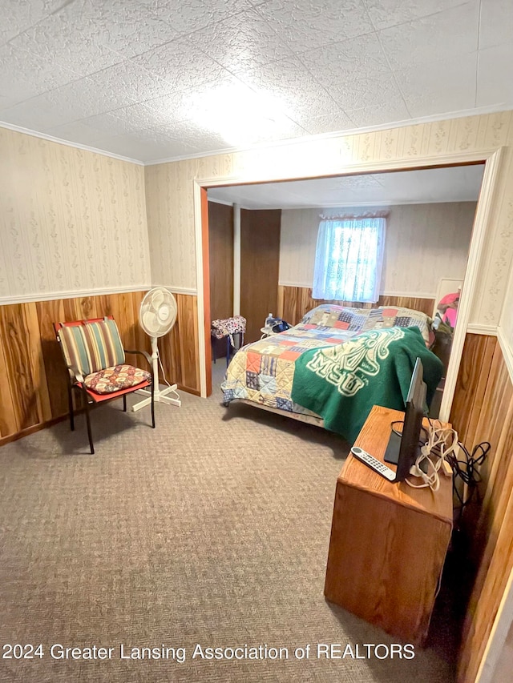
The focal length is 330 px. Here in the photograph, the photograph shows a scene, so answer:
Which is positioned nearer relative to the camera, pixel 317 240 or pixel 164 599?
pixel 164 599

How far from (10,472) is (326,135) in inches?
127

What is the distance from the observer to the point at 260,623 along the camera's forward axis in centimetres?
139

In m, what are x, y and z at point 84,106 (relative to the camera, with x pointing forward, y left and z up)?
(1.95, 1.02, 1.40)

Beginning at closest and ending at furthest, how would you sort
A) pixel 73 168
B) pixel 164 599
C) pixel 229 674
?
pixel 229 674 < pixel 164 599 < pixel 73 168

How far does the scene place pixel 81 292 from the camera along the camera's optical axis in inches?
115

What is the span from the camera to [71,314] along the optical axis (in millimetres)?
2900

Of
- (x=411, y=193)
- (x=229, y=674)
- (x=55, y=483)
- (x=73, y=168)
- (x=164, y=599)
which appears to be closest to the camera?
(x=229, y=674)

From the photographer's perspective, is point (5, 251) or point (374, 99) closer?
point (374, 99)

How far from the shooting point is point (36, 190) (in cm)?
251

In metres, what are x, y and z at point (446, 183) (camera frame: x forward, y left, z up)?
(3.21, -1.86, 1.54)

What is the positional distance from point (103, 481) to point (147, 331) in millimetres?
1375

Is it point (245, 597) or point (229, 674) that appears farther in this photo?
point (245, 597)

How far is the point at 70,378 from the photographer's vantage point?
2627mm

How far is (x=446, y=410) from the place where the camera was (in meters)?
2.29

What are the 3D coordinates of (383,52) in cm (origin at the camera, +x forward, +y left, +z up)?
(135, -52, 119)

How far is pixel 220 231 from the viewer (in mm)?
4672

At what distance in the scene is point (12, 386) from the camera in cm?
256

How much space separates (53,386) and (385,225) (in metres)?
4.32

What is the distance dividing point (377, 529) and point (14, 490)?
2.19 meters

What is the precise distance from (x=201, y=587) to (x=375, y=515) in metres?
0.89

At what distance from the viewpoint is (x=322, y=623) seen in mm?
1396

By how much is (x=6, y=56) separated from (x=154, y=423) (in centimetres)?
245
